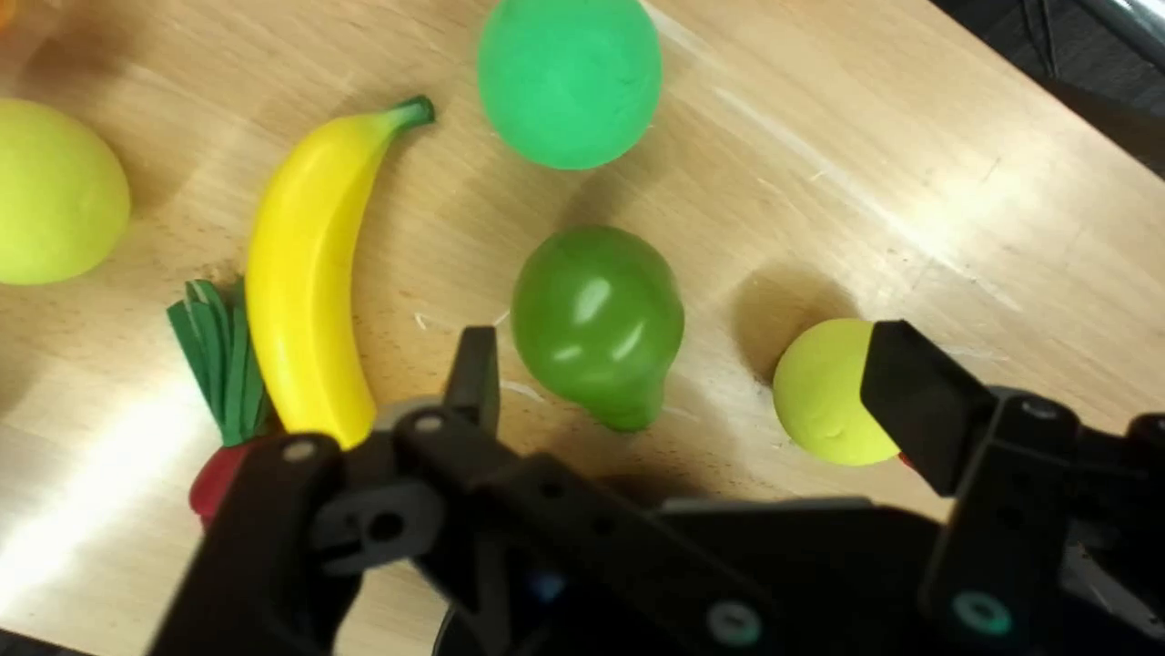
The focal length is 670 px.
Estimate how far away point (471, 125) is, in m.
0.261
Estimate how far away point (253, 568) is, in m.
0.080
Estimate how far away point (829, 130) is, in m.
0.265
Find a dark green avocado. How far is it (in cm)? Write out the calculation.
Position in the image: (597, 313)
Edge pixels: (570, 402), (625, 231)
Size in the image = √((625 - 570)² + (402 - 231)²) = 180 px
True size ≈ 6.5 cm
Depth = focal length × true size / size in the image = 670 × 6.5 / 180 = 24.2 cm
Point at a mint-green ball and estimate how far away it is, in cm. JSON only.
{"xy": [571, 83], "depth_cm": 20.9}
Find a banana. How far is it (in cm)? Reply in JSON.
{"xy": [309, 274], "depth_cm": 23.7}
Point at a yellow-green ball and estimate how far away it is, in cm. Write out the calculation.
Position in the image: (55, 192)
Edge pixels: (65, 115), (65, 280)
Size in the image = 280 - 115 = 165 px
True size ≈ 5.2 cm
Depth = focal length × true size / size in the image = 670 × 5.2 / 165 = 21.1 cm
